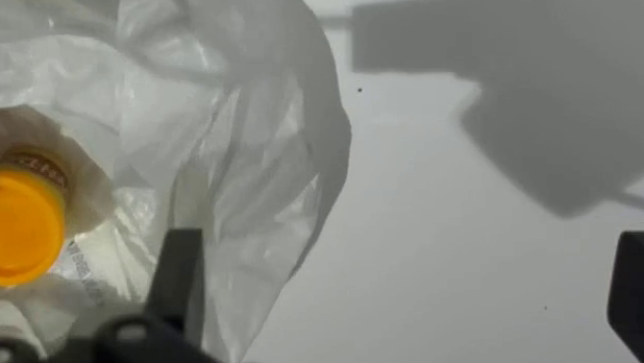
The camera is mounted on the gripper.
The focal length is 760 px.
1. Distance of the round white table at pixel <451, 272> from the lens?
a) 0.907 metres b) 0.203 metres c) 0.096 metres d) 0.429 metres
d) 0.429 metres
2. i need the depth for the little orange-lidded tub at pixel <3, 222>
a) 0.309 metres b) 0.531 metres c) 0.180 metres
a) 0.309 metres
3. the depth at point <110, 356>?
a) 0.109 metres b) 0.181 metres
a) 0.109 metres
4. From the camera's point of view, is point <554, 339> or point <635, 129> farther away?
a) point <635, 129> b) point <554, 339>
b) point <554, 339>
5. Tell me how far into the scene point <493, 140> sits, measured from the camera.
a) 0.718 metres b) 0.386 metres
b) 0.386 metres
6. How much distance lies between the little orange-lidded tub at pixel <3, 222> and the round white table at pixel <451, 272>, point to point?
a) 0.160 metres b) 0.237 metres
b) 0.237 metres
